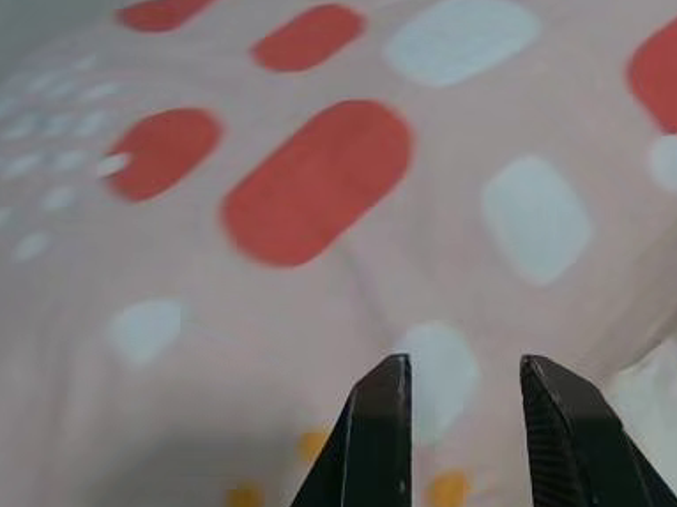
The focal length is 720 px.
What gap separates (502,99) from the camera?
10.64 inches

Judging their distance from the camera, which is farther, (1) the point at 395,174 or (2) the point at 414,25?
(2) the point at 414,25

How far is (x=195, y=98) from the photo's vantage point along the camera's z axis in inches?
12.10

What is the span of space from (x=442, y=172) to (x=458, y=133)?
1.7 cm

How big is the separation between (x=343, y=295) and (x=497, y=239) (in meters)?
0.06

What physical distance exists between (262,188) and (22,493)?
5.11 inches

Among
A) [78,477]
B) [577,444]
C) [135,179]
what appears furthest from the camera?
[135,179]

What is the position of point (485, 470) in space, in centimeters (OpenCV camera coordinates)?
(5.1, 7.6, 24.4)

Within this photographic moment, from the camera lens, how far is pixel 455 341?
0.24 m

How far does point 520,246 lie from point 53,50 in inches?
10.06

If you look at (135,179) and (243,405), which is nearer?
(243,405)

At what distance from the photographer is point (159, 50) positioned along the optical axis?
1.110ft

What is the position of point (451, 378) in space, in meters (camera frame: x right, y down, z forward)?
(0.039, 0.043, 0.242)

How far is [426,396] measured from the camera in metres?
0.24

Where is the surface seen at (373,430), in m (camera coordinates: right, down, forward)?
(0.004, 0.022, 0.086)

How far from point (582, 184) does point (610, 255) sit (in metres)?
0.03

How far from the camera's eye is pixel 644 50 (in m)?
0.28

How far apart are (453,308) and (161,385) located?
101mm

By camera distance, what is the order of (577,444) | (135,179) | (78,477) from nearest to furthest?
1. (577,444)
2. (78,477)
3. (135,179)

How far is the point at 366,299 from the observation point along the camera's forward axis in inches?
9.76

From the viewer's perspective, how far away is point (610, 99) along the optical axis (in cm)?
27.0

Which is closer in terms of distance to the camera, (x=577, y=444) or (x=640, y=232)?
(x=577, y=444)

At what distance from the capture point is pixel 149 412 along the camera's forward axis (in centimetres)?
23.9
